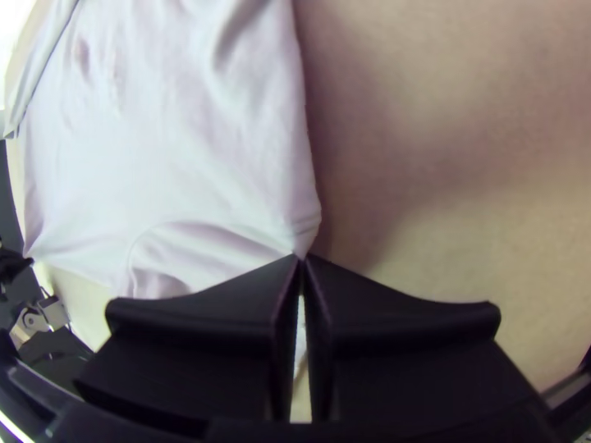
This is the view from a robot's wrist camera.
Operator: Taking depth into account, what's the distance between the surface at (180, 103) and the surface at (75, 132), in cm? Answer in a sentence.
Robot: distance from the surface at (180, 103) to the surface at (75, 132) is roughly 14.9 centimetres
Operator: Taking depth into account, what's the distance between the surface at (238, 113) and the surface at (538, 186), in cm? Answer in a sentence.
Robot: distance from the surface at (238, 113) to the surface at (538, 186) is roughly 14.1 centimetres
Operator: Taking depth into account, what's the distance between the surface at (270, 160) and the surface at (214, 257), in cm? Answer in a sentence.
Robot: distance from the surface at (270, 160) to the surface at (214, 257) is roughly 6.6 centimetres
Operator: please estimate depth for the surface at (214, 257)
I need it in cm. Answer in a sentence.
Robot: The depth of the surface at (214, 257) is 15.1 centimetres.
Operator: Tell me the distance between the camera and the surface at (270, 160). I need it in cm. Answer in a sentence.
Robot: The range from the camera to the surface at (270, 160) is 11.8 centimetres.
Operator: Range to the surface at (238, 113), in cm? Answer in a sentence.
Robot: The depth of the surface at (238, 113) is 11.8 centimetres.
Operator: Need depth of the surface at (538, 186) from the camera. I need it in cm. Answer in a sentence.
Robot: From where the picture was taken, the surface at (538, 186) is about 9.0 centimetres away.
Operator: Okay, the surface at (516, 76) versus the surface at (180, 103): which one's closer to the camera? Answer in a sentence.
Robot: Of the surface at (516, 76) and the surface at (180, 103), the shallower in depth is the surface at (516, 76).
